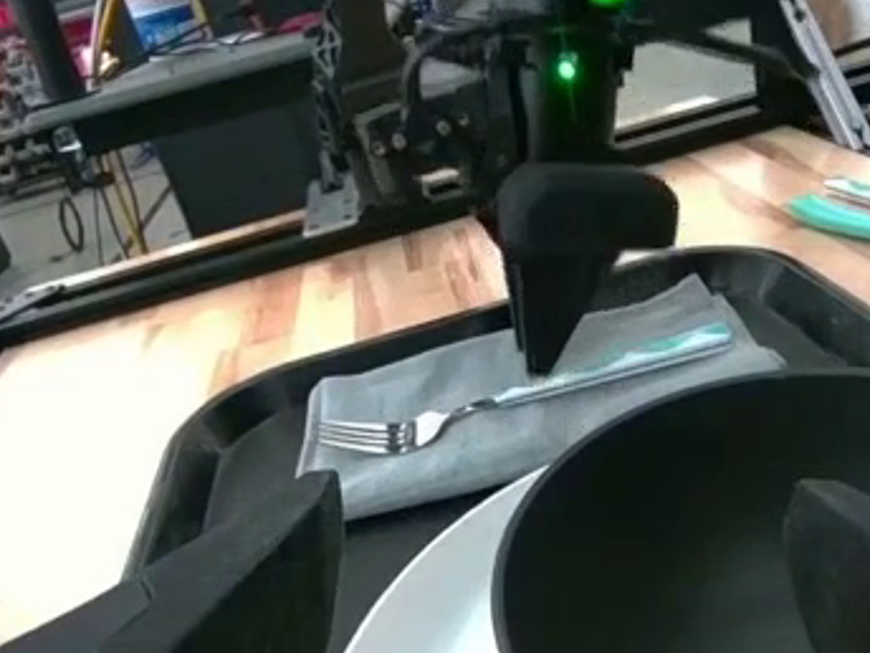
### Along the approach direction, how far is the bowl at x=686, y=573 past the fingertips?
0.116 meters

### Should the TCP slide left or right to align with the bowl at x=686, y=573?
right

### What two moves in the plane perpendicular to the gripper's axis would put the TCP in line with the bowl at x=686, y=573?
0.049 meters right, 0.090 meters down

